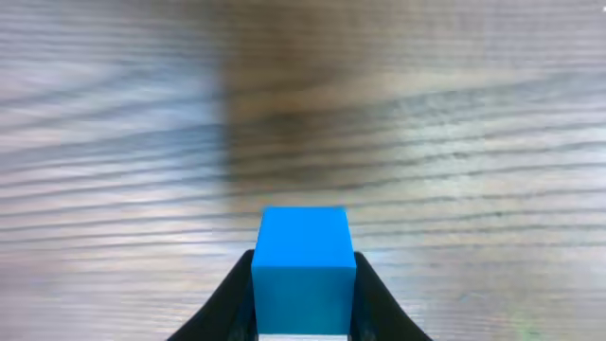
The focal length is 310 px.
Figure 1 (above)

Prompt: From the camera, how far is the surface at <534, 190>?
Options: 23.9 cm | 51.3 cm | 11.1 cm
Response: 11.1 cm

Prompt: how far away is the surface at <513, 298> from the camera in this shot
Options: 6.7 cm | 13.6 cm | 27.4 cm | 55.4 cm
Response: 13.6 cm

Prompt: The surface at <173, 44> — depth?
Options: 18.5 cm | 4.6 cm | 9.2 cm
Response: 9.2 cm

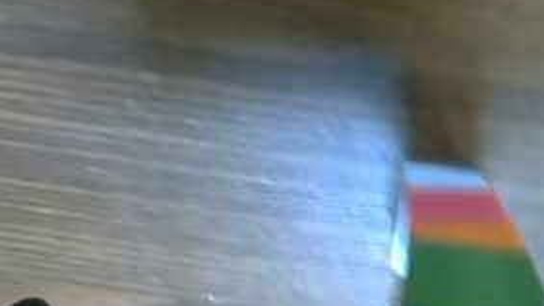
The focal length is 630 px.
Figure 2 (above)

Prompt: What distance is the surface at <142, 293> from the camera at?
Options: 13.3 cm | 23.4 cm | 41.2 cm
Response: 23.4 cm

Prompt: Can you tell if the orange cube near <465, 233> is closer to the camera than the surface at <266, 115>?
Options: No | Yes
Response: Yes

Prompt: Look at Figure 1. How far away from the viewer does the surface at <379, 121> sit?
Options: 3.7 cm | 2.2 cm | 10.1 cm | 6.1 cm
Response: 10.1 cm

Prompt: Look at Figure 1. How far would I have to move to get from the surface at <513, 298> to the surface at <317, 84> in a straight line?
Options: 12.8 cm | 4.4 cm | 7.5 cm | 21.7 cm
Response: 12.8 cm

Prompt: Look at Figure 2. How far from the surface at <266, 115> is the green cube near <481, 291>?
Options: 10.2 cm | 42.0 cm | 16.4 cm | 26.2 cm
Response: 10.2 cm

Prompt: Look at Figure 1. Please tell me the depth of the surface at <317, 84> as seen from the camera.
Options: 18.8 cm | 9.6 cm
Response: 9.6 cm

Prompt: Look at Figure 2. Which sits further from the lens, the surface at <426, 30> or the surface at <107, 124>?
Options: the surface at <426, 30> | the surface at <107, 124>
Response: the surface at <107, 124>

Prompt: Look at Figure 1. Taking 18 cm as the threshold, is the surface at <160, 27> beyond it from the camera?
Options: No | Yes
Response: No

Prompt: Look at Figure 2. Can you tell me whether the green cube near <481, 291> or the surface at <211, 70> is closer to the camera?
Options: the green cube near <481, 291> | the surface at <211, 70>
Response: the green cube near <481, 291>

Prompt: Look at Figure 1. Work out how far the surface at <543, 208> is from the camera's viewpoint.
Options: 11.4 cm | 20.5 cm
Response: 11.4 cm

